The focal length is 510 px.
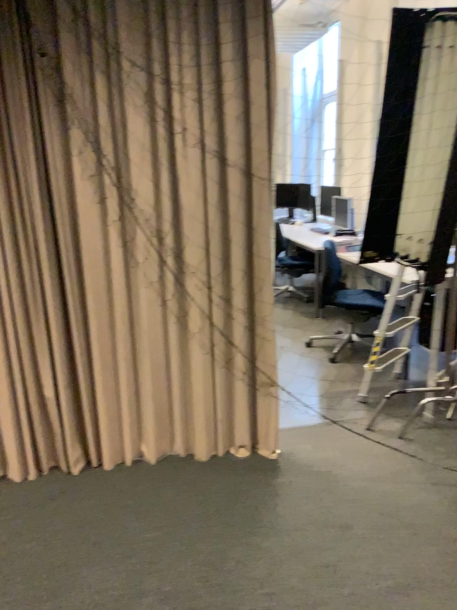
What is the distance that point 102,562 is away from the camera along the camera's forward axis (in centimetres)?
204

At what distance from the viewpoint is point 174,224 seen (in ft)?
7.95

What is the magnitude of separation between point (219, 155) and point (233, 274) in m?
0.59

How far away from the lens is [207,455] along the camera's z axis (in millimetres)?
2754

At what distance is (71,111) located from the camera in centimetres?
228

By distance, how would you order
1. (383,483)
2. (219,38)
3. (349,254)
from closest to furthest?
(219,38) < (383,483) < (349,254)

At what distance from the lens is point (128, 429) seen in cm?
272

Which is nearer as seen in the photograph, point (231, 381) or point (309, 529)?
point (309, 529)

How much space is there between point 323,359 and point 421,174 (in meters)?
1.79

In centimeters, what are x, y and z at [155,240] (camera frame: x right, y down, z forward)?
(-35, -28, 246)

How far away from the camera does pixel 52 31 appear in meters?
2.19

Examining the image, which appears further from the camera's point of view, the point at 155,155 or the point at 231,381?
the point at 231,381

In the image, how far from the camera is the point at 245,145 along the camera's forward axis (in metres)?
2.44

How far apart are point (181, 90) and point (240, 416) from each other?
1.66 meters

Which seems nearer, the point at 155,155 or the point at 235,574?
the point at 235,574

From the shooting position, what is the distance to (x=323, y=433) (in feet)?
9.66

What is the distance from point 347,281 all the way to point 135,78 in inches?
105

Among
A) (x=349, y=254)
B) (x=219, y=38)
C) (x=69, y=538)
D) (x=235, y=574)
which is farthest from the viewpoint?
(x=349, y=254)

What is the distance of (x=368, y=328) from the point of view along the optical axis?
13.9ft

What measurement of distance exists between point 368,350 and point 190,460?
6.32ft

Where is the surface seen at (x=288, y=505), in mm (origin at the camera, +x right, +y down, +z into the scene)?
(279, 954, 2338)

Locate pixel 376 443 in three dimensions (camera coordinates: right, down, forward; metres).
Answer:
(0.83, 0.81, 2.82)

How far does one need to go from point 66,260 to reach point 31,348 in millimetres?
484
